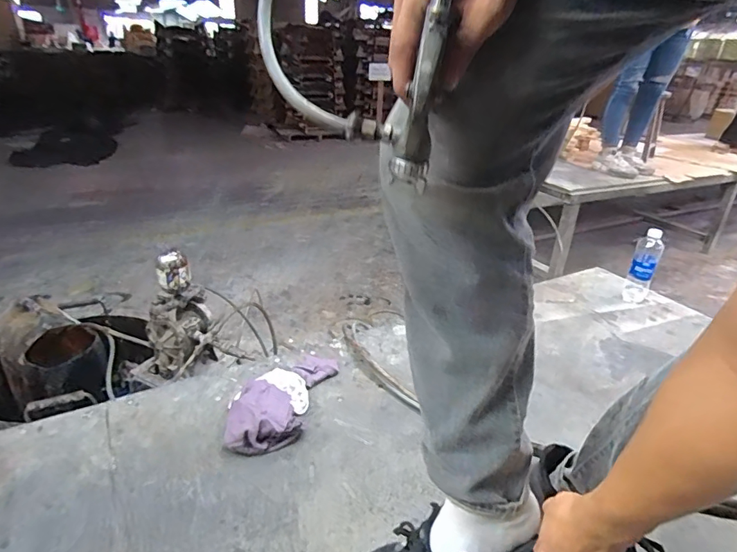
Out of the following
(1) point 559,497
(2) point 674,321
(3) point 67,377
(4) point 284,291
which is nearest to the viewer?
(1) point 559,497

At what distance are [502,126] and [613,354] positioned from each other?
2.914ft

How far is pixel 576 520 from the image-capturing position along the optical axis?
1.465 ft

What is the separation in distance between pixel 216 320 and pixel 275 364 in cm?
34.4

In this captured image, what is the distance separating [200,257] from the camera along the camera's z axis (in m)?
2.770

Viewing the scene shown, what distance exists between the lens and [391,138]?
1.132 feet

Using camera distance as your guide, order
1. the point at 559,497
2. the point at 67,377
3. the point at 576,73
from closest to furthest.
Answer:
the point at 576,73
the point at 559,497
the point at 67,377

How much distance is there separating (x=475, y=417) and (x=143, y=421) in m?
0.627

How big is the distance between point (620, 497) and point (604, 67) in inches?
14.55

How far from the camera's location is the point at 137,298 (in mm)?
2354

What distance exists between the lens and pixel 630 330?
3.839 feet

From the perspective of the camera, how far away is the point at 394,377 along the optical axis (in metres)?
0.960

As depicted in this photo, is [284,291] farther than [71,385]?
Yes

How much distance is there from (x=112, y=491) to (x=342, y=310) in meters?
1.673

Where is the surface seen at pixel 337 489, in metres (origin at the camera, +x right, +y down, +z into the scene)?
(-0.049, 0.334, 0.720)

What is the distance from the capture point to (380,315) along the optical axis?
2285mm

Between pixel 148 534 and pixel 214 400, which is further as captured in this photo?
pixel 214 400

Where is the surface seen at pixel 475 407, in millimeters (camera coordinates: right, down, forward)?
(110, 137, 477)

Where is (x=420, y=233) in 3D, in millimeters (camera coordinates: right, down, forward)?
(49, -40, 432)

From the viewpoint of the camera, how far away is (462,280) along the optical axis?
431mm

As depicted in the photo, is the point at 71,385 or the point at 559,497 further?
the point at 71,385

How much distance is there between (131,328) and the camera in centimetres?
165.0

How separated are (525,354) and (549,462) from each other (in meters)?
0.265
